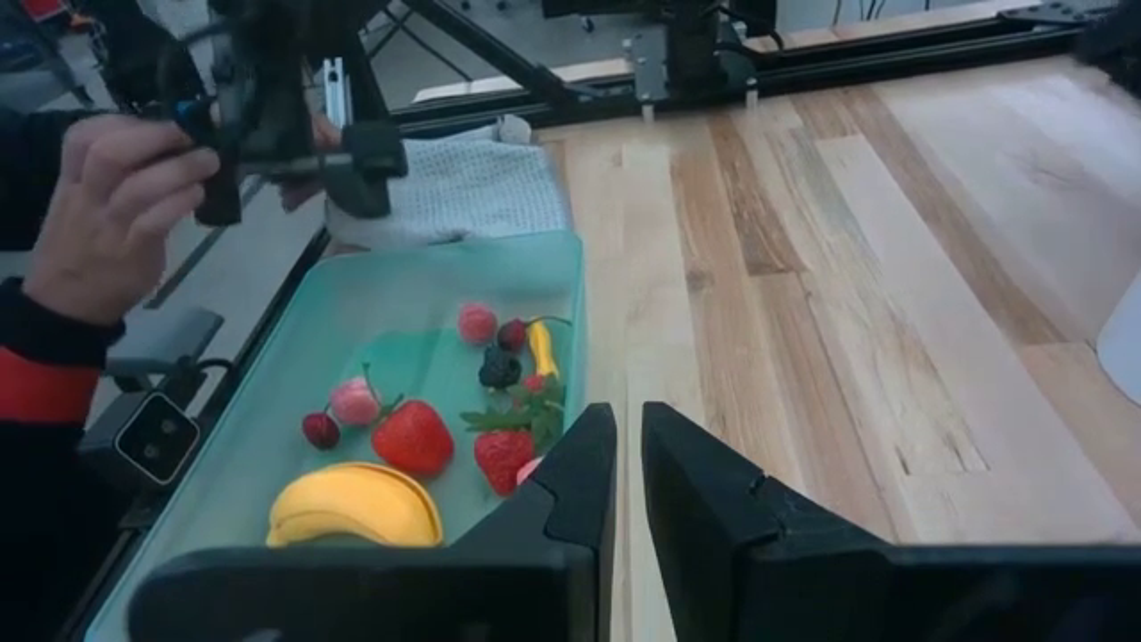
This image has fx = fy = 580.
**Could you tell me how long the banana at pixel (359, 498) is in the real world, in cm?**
8.3 cm

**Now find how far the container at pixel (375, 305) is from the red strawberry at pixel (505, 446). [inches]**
8.2 in

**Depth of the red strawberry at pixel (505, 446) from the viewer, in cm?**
25.5 cm

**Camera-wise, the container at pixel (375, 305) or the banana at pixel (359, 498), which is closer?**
the banana

